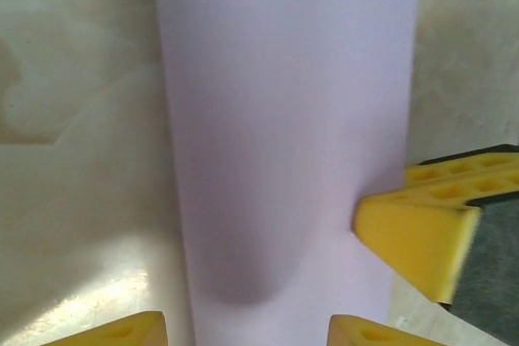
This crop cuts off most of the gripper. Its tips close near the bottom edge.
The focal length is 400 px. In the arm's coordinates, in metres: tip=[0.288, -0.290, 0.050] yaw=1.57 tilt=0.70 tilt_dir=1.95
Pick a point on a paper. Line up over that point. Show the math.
Paper: pixel (265, 73)
Spot straight below the gripper: (173, 279)
Error right in the image ≈ 0.027 m
Error up in the image ≈ 0.060 m
Image right, in the arm's axes = (cos(yaw), sin(yaw)) = (cos(1.57), sin(1.57)) = (0.001, 1.000)
Image up, in the arm's axes = (-sin(yaw), cos(yaw)) = (-1.000, 0.001)
Move = error right · image right + error up · image up = 0.027 · (0.001, 1.000) + 0.060 · (-1.000, 0.001) = (-0.060, 0.027) m
New position = tip + move = (0.288, -0.290) + (-0.060, 0.027) = (0.228, -0.263) m
Length of the move = √((-0.060)² + 0.027²) = 0.066 m
Already lined up (within 0.02 m)? 0.066 ≥ 0.02, so no
